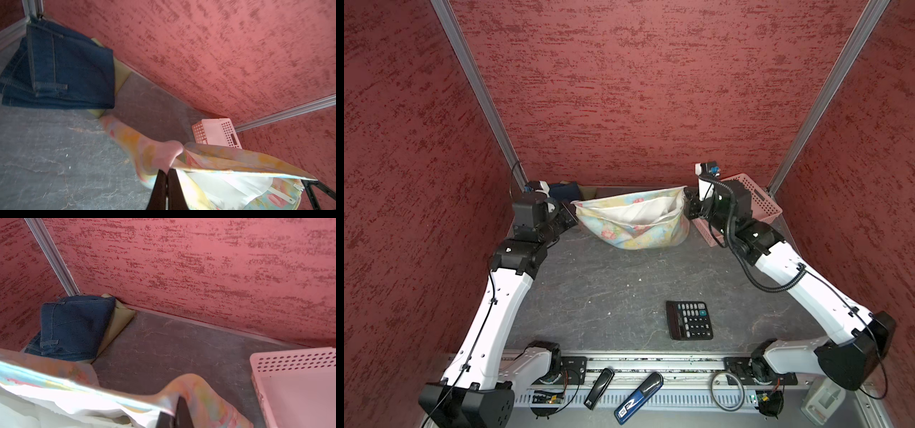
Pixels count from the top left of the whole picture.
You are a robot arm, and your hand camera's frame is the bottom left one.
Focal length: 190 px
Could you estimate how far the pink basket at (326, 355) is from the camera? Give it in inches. 16.4 in.
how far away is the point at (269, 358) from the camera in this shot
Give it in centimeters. 42.4 cm.
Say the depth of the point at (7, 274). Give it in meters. 0.604 m.
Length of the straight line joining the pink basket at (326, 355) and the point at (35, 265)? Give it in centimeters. 90.8 cm.
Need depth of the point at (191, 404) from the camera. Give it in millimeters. 102 mm.
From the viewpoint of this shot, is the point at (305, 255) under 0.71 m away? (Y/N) Y.
